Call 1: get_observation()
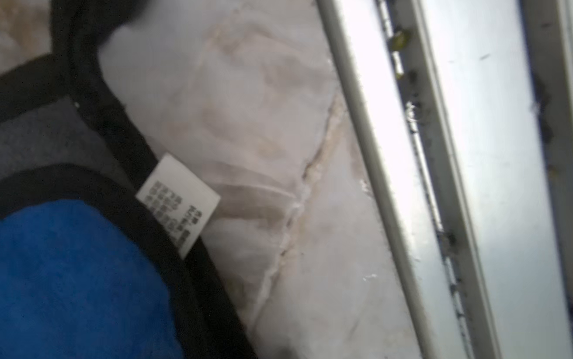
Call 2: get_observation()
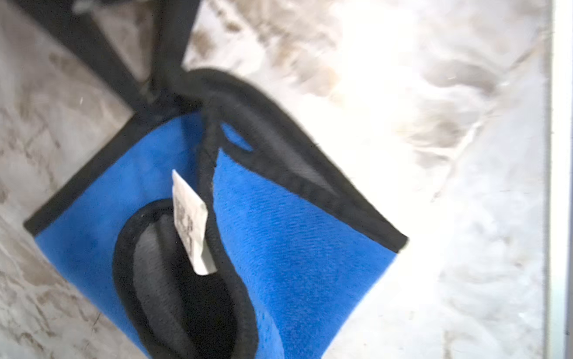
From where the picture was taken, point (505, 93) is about 18.3 cm away.
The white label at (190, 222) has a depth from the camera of 11.8 cm.
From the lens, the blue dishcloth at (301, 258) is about 16.0 cm away.
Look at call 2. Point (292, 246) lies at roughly 15.9 cm from the camera.
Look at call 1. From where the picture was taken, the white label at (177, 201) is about 8.4 cm away.
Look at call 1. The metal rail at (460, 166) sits 9.0 cm from the camera.
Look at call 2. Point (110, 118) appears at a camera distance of 15.3 cm.
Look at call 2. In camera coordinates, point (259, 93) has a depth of 16.1 cm.
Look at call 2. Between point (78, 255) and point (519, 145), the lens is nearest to point (78, 255).
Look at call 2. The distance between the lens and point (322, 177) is 16.7 cm.
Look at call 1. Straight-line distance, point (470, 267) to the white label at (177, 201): 9.0 cm.
